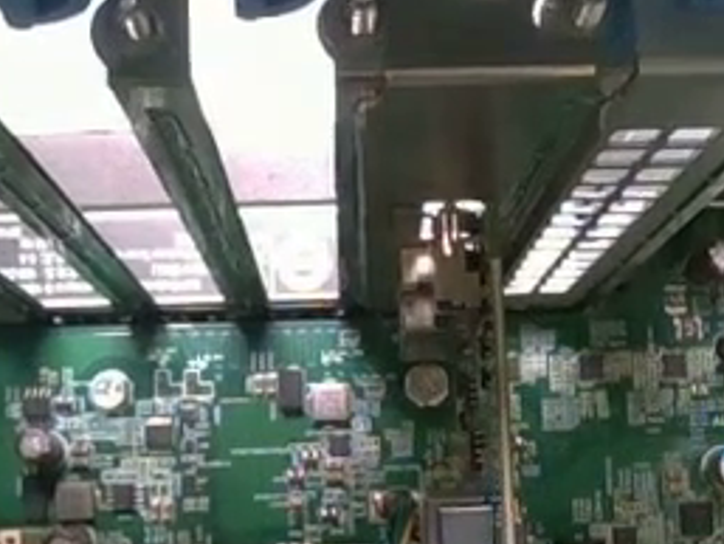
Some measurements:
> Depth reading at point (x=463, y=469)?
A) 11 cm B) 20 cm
B) 20 cm
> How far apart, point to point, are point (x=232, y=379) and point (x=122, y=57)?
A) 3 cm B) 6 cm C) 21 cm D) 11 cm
D) 11 cm
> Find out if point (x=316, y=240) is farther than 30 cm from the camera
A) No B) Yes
A) No
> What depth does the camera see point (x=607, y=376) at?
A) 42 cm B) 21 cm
B) 21 cm
